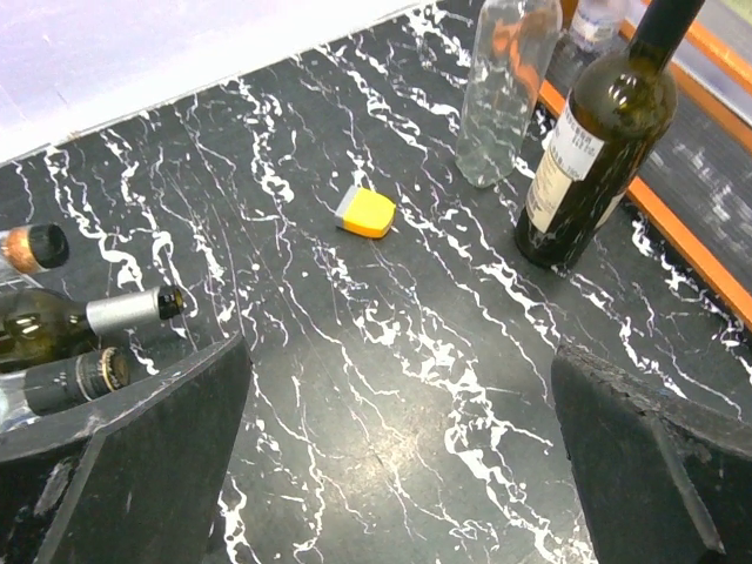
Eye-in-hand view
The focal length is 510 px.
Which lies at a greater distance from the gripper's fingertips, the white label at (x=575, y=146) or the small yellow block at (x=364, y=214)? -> The small yellow block
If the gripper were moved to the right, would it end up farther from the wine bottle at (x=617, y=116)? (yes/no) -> No
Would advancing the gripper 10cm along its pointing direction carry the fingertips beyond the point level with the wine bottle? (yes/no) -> No
